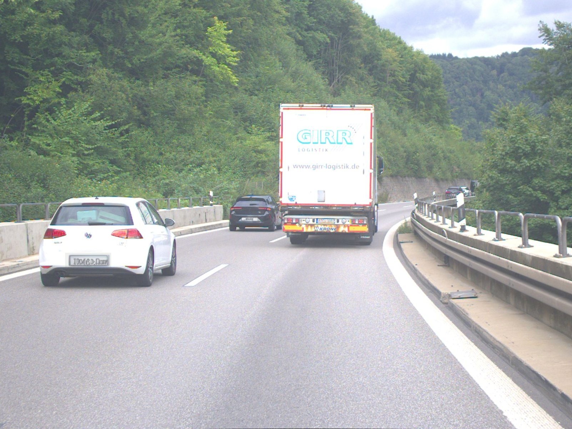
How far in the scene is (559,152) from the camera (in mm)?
56877

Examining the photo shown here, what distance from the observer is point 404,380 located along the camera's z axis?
10.1 metres

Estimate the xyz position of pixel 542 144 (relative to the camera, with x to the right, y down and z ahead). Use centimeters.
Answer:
(1174, -315, 5581)

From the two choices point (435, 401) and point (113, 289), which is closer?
point (435, 401)

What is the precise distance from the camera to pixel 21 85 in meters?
65.0

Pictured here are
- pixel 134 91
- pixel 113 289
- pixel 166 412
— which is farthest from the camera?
pixel 134 91

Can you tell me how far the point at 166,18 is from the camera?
231 ft

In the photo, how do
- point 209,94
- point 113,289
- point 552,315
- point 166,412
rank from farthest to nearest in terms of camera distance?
point 209,94 > point 113,289 > point 552,315 > point 166,412

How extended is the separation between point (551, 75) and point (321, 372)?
7165 centimetres

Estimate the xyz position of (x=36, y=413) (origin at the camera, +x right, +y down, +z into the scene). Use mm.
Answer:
(-1708, 1353, 8412)

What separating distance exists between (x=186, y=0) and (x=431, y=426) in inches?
2684

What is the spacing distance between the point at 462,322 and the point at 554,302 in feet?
9.71

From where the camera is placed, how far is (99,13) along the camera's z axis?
7325 centimetres

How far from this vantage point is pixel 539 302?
13553mm

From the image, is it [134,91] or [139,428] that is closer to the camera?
[139,428]

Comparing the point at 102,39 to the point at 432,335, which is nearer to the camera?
the point at 432,335

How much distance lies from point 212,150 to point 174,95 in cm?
491

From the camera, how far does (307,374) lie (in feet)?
33.7

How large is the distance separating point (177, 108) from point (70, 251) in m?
58.0

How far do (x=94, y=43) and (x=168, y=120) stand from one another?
21.3ft

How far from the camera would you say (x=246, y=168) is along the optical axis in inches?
3023

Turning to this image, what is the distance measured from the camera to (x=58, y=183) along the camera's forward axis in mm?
47154

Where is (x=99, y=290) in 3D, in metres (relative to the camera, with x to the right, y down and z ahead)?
(-2.85, 1.15, 18.80)
